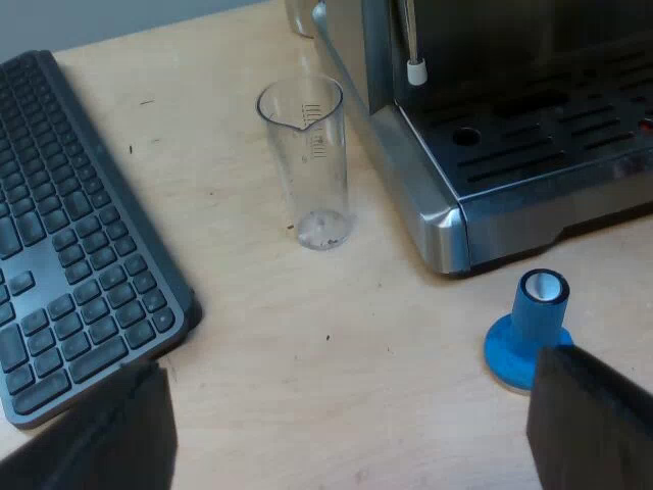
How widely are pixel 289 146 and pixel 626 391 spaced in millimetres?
295

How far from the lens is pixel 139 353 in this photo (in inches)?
15.11

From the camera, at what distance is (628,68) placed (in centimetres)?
45.0

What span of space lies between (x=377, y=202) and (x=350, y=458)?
202 millimetres

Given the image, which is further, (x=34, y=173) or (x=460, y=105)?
(x=34, y=173)

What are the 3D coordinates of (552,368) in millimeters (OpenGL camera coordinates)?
(38, -19, -109)

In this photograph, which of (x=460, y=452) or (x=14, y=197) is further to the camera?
(x=14, y=197)

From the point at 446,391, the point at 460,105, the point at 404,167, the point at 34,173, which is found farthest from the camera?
the point at 34,173

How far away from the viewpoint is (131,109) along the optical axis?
1.923 feet

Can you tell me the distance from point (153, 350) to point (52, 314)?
8.3 centimetres

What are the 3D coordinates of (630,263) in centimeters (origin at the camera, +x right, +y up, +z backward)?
(19.2, -0.2, -40.7)

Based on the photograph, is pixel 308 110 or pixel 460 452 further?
pixel 308 110

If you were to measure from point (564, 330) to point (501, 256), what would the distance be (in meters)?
0.062

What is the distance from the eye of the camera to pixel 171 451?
11.9cm

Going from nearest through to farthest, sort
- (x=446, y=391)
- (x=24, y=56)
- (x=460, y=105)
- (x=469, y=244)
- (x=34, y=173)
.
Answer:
(x=446, y=391)
(x=469, y=244)
(x=460, y=105)
(x=34, y=173)
(x=24, y=56)

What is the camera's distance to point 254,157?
52.0 centimetres

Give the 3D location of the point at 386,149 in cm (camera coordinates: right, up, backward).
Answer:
(3.5, 7.7, -42.9)

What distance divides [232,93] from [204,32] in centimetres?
12.6

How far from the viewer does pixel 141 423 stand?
102 millimetres

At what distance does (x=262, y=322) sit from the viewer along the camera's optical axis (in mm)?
407

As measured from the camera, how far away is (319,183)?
0.395m

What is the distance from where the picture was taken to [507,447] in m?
0.335

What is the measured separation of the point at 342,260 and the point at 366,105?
11.9 centimetres
